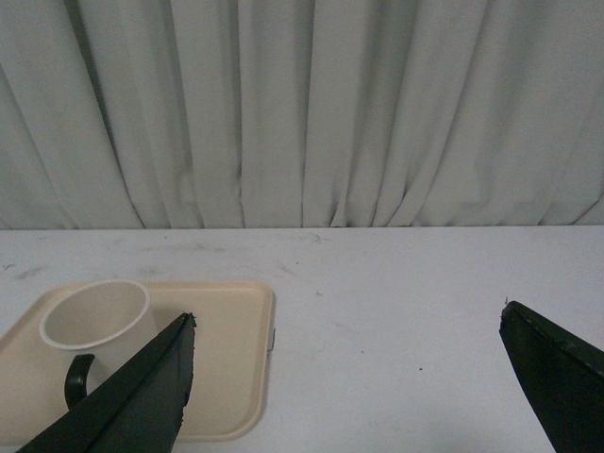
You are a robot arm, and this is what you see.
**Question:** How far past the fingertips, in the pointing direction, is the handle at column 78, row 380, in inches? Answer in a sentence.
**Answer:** In the pointing direction, the distance still to close between the jaws and the handle at column 78, row 380 is 4.9 inches.

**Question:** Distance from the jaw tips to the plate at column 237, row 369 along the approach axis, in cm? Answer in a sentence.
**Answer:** Looking down the gripper's axis, the fingertips are behind the plate at column 237, row 369 by 19.6 centimeters.

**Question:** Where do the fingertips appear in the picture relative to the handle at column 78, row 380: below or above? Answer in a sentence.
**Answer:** The fingertips appear above the handle at column 78, row 380 in the picture.

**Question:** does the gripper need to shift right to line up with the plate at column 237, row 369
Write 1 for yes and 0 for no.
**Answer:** 0

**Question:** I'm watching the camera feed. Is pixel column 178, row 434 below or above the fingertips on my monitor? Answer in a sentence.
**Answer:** Pixel column 178, row 434 appears below the fingertips in the photo.

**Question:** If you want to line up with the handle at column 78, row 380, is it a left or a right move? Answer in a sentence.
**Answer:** In the photo, the handle at column 78, row 380 is found to the left of the gripper.

